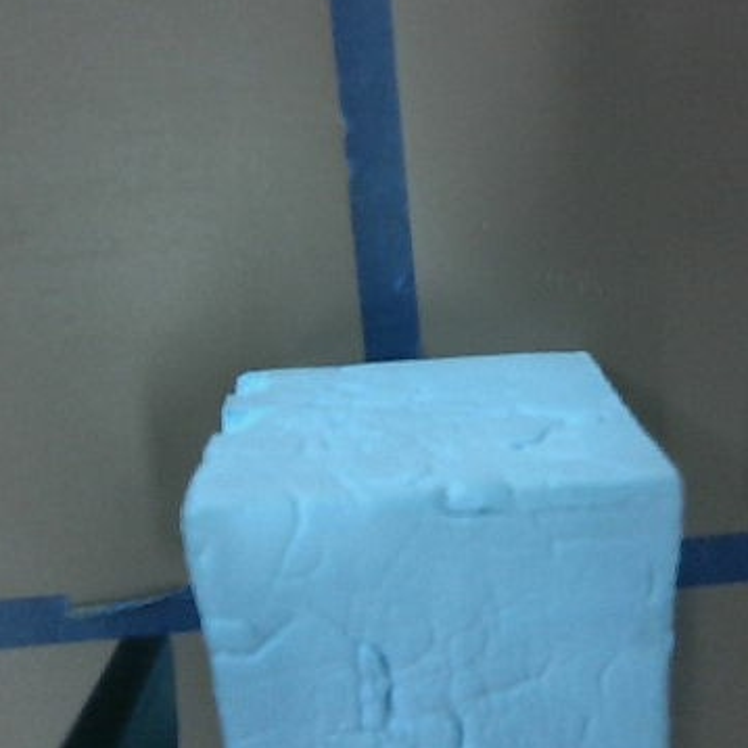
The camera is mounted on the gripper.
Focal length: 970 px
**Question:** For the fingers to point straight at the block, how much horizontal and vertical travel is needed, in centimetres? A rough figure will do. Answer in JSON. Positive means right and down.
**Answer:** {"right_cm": -1, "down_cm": -3}

